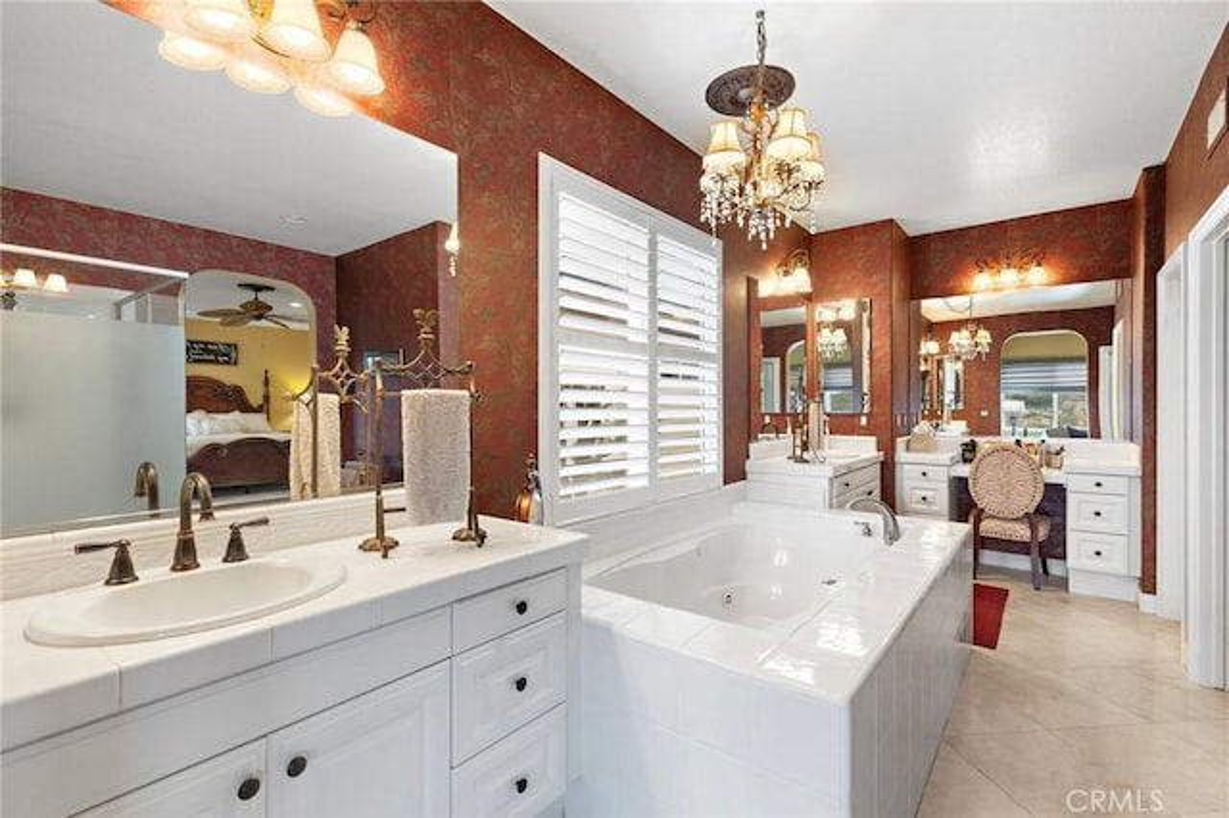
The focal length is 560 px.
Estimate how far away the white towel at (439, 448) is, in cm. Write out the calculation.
Edges: (435, 388), (435, 524)
Physical size ≈ 36.0 cm
Size in pixels = 524 - 388 = 136 px
Distance = focal length * physical size / size in pixels = 560 * 36.0 / 136 = 148.2 cm
